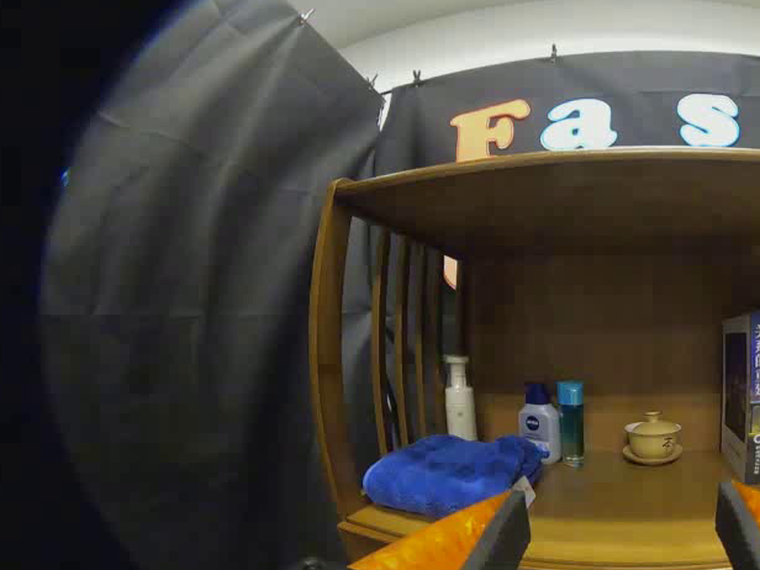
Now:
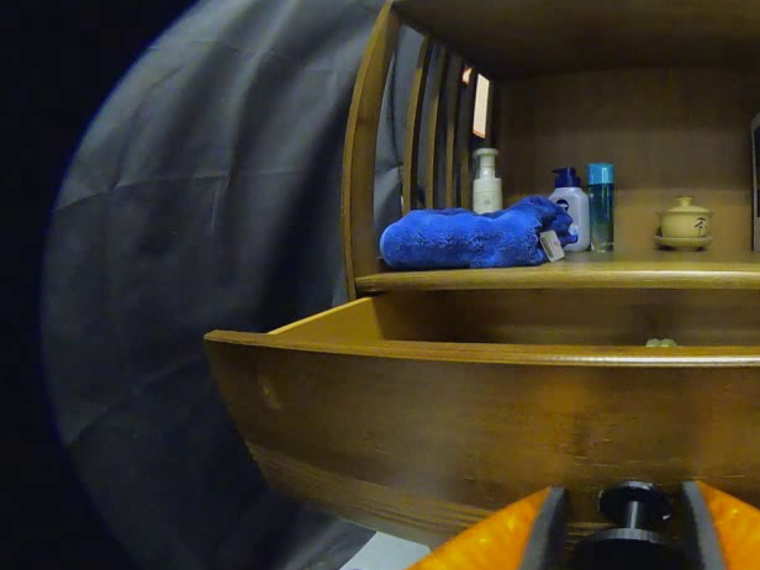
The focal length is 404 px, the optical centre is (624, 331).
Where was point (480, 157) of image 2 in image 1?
[450, 364]
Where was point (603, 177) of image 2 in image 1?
[573, 398]
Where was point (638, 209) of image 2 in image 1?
[608, 416]
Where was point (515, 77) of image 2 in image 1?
[483, 255]
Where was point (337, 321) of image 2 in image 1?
out of view
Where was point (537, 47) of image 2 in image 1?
[502, 238]
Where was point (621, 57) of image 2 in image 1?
[591, 246]
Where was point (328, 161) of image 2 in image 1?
[305, 298]
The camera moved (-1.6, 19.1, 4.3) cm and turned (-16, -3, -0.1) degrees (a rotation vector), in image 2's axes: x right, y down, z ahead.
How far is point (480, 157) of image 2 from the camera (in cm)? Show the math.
In image 1: (450, 364)
Lens distortion: too large to triangulate
Depth by eye: about 52.2 cm
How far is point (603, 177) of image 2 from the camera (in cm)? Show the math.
In image 1: (573, 398)
Lens distortion: too large to triangulate
Depth by eye: about 53.0 cm
